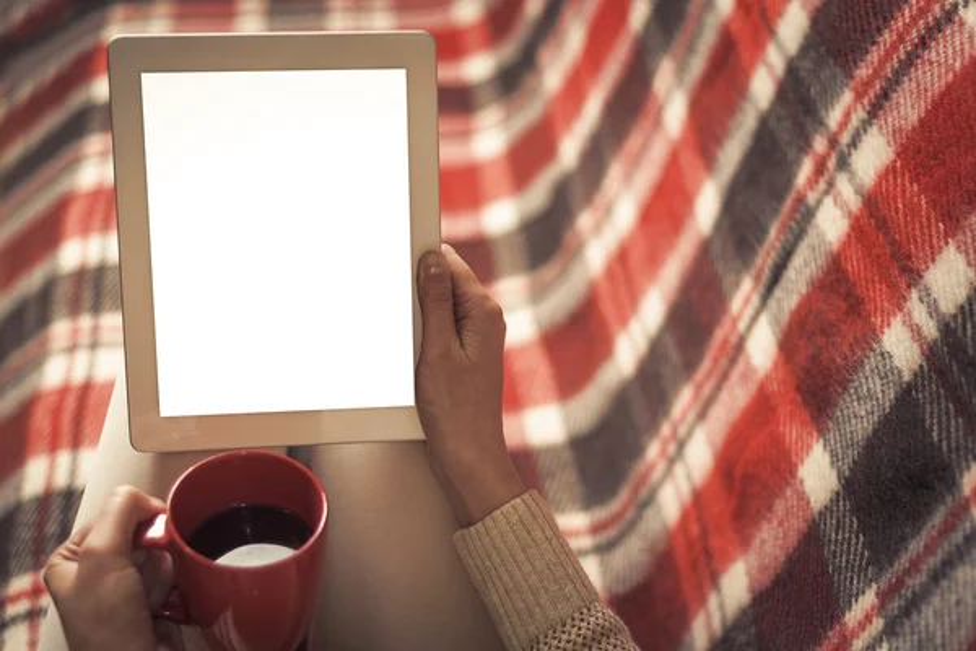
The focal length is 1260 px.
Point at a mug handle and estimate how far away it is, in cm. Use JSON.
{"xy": [161, 542], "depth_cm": 65.1}
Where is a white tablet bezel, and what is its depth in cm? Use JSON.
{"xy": [139, 223], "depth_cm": 72.3}
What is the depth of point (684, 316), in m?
0.872
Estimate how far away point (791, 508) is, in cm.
73.0
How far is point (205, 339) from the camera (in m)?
0.742
